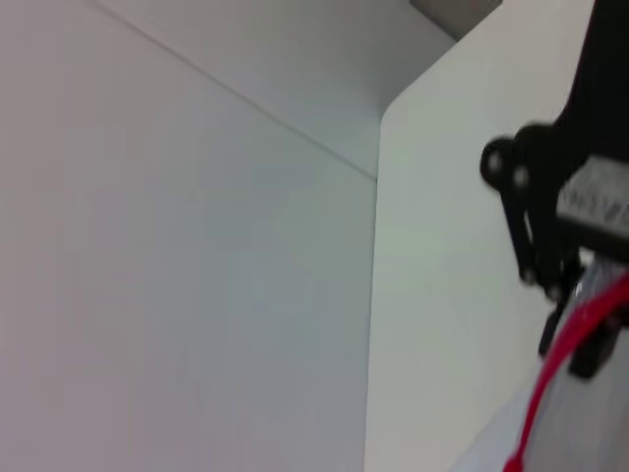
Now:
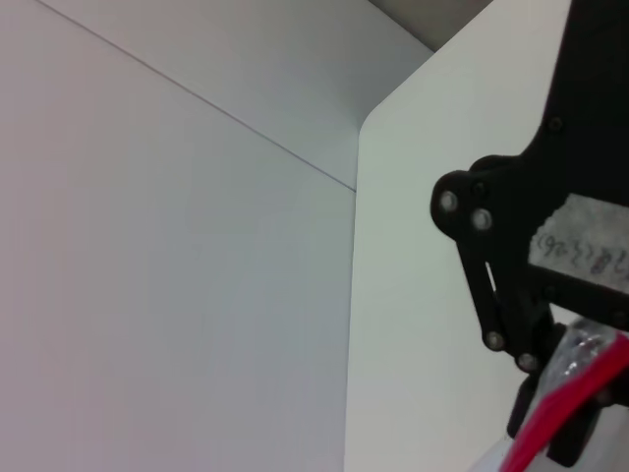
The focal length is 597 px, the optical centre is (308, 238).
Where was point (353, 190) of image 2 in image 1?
[374, 179]
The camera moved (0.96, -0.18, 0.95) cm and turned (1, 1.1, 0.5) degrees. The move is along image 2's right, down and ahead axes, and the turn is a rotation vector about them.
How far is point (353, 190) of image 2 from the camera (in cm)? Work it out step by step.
Same point in image 1: (374, 179)
Lens distortion: small
With the camera's turn undone = (374, 179) rotated by (-1, -1.1, -0.5) degrees = (362, 189)
Parallax in x = 362 - 353 = 9 px, too small to triangulate
Estimated depth ≈ 56.2 cm
